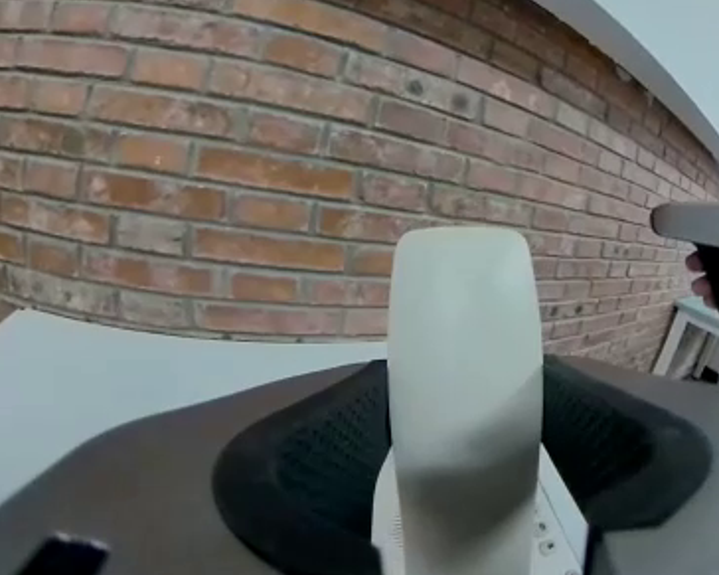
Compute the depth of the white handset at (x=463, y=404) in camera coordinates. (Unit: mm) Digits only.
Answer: 87
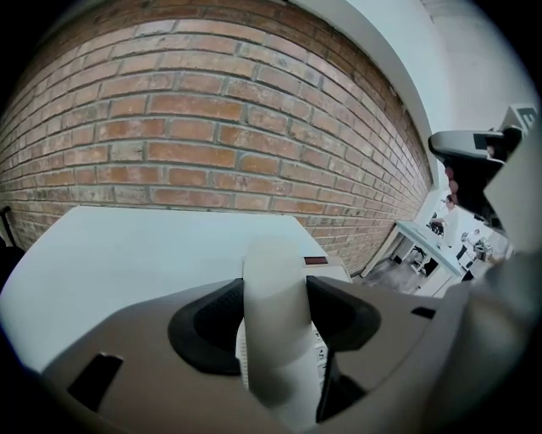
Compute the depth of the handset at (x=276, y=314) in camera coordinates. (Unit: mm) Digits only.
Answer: 73
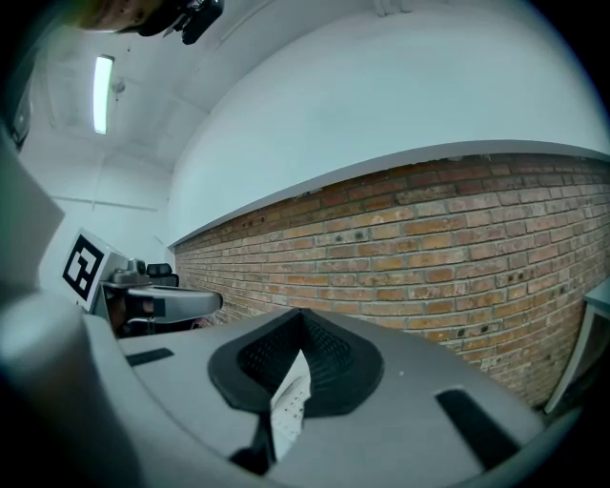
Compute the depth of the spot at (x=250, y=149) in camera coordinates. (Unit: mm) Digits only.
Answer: 723
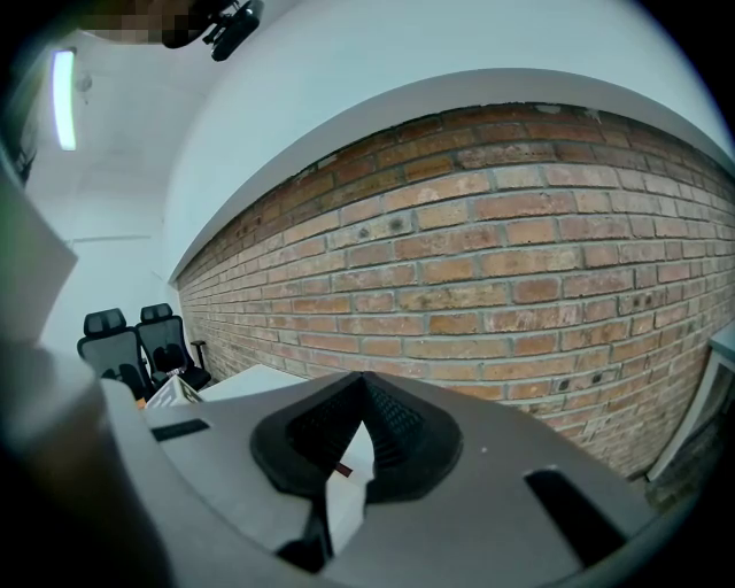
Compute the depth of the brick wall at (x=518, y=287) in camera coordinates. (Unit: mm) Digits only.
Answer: 283
